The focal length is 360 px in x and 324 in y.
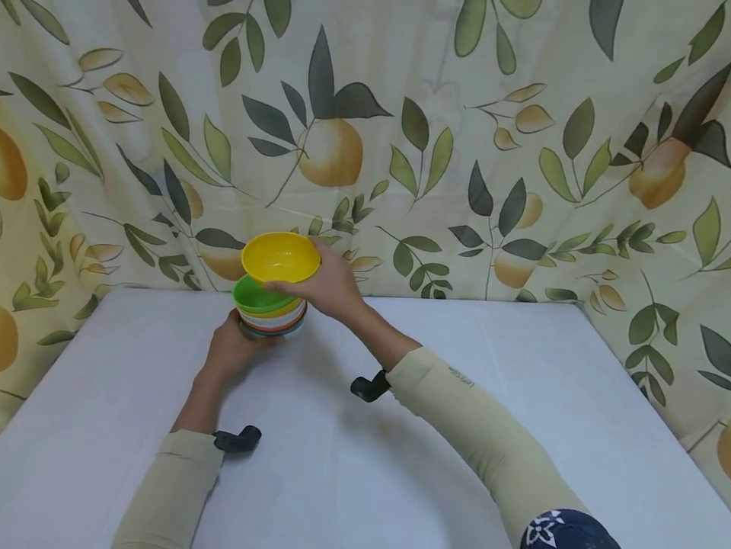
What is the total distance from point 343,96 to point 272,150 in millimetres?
128

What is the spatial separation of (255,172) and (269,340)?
11.90 inches

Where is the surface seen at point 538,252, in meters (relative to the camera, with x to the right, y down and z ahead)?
(0.331, -0.046, 0.715)

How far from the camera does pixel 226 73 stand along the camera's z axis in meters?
0.45

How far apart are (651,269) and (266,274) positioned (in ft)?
2.04

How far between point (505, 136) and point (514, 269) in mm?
305

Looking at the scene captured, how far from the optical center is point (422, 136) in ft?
1.76

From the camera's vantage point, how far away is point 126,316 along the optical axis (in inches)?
25.62

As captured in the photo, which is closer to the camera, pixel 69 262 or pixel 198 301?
pixel 69 262

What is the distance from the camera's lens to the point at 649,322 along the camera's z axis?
64.0cm

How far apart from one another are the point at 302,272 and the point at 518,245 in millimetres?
425

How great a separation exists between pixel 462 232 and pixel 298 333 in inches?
14.10

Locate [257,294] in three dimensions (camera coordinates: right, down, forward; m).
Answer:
(-0.183, 0.038, 0.606)

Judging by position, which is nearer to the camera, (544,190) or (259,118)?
(259,118)

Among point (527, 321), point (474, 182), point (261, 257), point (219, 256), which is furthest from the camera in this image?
point (527, 321)

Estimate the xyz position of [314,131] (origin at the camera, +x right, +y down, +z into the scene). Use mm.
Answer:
(-73, -225, 516)

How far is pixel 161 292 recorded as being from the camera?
28.65 inches

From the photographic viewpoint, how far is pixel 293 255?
53.3cm

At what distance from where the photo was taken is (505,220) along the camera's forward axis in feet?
2.21

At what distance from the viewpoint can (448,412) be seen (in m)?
0.39

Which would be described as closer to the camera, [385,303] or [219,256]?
[219,256]

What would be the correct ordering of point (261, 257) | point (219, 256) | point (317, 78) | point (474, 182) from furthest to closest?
point (219, 256)
point (474, 182)
point (261, 257)
point (317, 78)

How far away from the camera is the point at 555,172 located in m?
0.60
